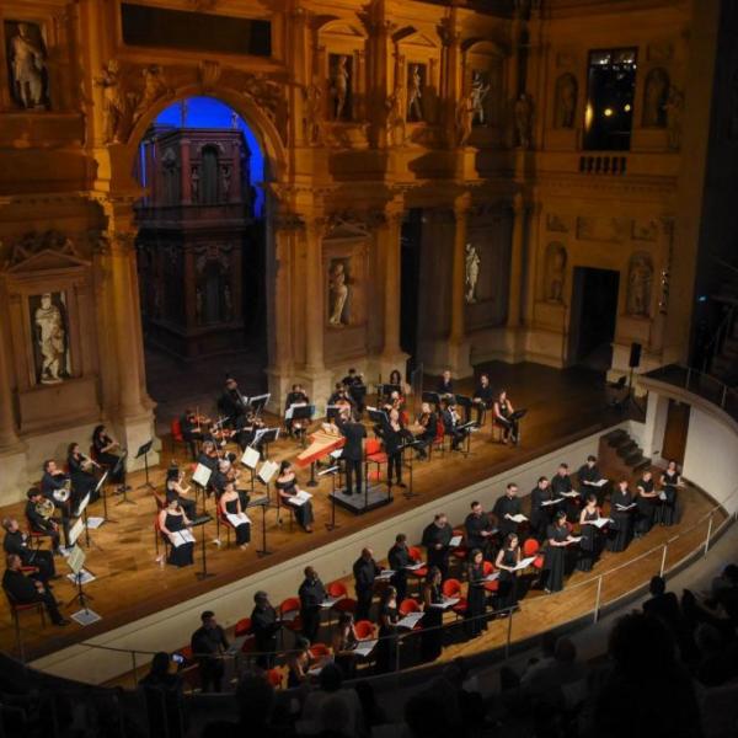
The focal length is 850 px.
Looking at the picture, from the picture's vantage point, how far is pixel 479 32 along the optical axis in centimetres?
2161

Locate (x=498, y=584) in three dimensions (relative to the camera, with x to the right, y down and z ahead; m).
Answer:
(1.99, 3.32, 13.04)

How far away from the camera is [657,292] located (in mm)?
21219

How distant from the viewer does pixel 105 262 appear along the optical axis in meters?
15.9

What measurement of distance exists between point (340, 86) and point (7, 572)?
12.7m

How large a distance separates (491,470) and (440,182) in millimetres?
8112

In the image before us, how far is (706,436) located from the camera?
57.9 feet

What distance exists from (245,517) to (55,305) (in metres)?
5.52

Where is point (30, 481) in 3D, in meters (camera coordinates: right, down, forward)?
(-6.18, 2.05, 15.48)

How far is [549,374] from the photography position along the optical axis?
920 inches

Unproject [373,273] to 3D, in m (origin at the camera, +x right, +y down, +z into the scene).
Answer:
(0.11, -2.37, 21.06)

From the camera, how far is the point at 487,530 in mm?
14180

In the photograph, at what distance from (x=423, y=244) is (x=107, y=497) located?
439 inches

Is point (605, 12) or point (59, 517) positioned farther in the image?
point (605, 12)

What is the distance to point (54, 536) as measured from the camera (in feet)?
42.0

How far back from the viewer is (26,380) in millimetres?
15484

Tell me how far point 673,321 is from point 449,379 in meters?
5.67

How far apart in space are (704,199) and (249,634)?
46.9ft

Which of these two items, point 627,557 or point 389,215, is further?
point 389,215

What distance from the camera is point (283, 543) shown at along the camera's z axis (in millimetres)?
14156

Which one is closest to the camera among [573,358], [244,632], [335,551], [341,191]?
[244,632]

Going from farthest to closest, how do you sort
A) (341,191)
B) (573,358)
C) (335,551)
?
1. (573,358)
2. (341,191)
3. (335,551)
